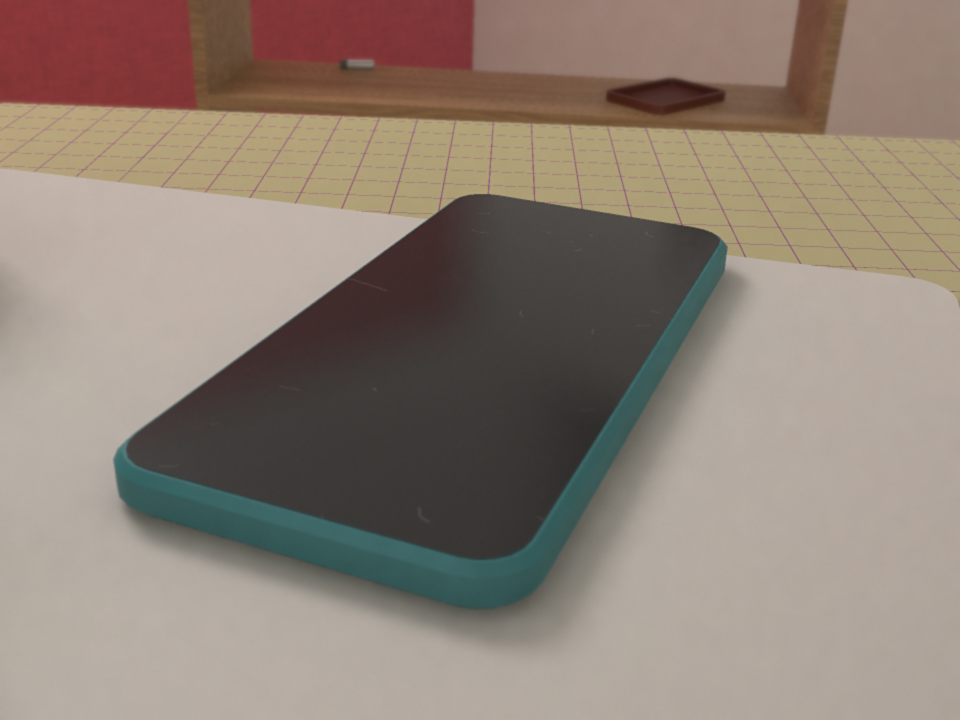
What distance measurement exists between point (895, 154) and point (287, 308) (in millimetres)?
220

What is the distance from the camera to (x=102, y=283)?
0.817 feet

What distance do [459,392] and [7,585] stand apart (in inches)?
3.01

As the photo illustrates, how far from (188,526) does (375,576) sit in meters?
0.031

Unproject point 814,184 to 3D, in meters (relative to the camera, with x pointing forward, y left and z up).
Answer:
(0.331, -0.098, 0.052)

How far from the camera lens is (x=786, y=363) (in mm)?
225

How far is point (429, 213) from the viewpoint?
0.977 ft

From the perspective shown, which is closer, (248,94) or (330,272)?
(330,272)

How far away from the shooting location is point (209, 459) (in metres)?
0.171

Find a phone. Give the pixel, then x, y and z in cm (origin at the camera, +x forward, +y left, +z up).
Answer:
(437, 400), at (19.0, 0.7, -0.7)

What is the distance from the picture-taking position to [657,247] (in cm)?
25.7

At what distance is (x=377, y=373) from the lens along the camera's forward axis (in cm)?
19.8

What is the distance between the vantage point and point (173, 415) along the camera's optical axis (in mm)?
183

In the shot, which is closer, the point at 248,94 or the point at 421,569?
the point at 421,569

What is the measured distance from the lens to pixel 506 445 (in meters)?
0.178

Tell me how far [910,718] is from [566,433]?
66 millimetres

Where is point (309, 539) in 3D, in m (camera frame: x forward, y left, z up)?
(0.158, 0.024, -0.025)

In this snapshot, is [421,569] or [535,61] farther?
[535,61]
